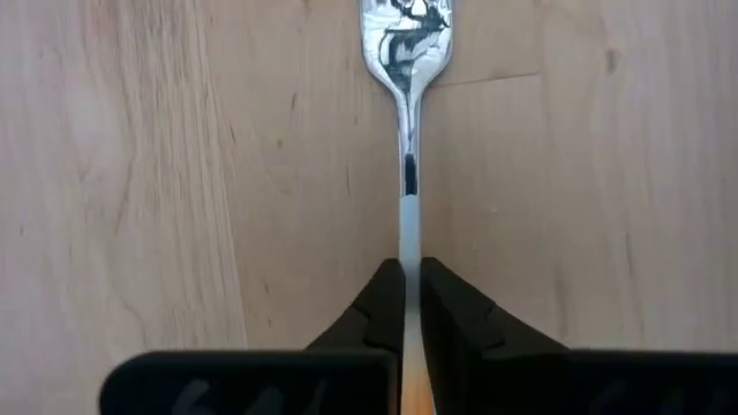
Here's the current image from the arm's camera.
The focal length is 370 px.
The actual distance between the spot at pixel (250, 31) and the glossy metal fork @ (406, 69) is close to 42 millimeters.
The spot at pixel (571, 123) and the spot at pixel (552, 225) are 25 millimeters apart.
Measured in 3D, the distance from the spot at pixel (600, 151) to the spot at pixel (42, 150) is 150 millimeters.
